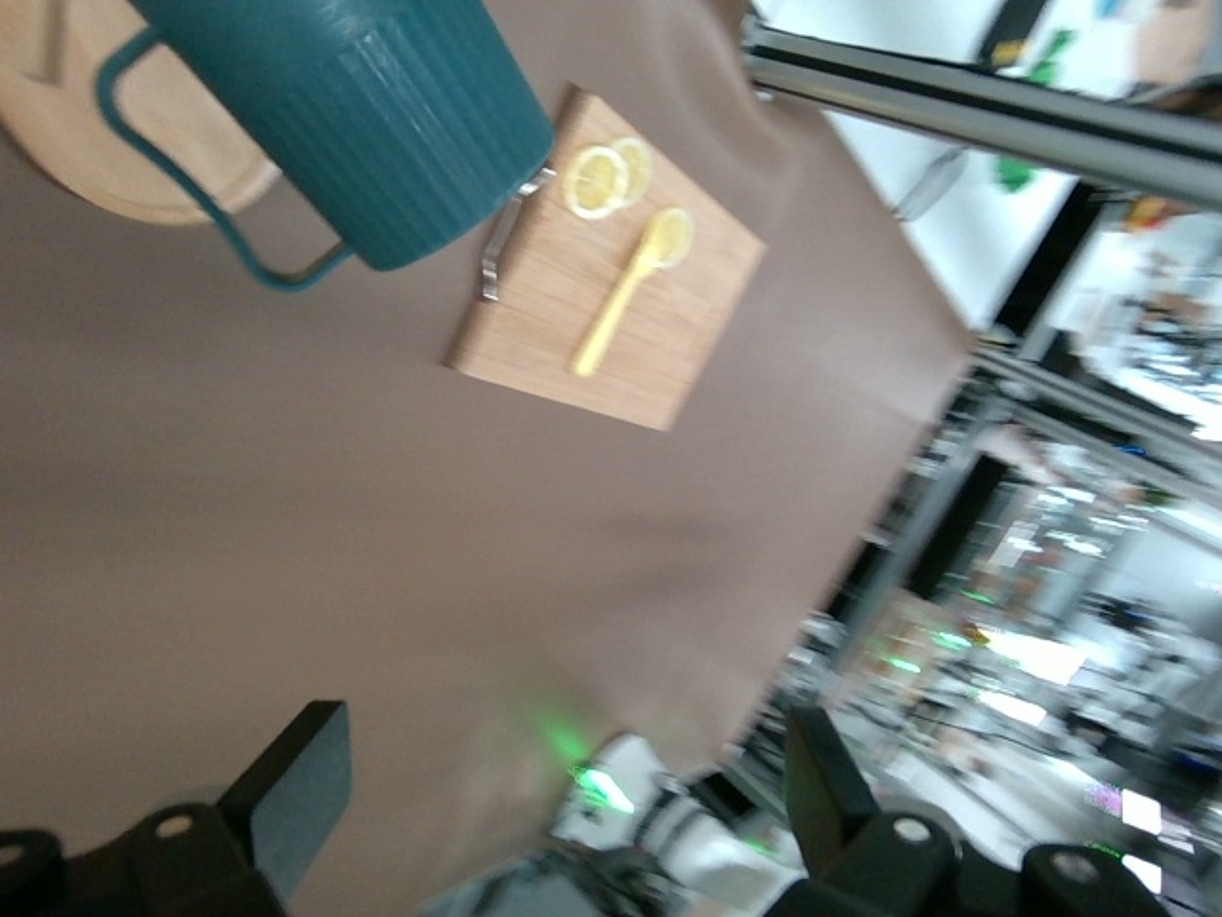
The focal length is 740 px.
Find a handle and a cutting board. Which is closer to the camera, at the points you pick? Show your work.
Handle: at (587, 358), depth ≈ 69.5 cm
Cutting board: at (562, 266), depth ≈ 62.3 cm
Depths: 62.3 < 69.5
Closer to the camera: cutting board
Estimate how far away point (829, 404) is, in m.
1.23
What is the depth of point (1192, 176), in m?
0.47
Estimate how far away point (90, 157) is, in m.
0.37
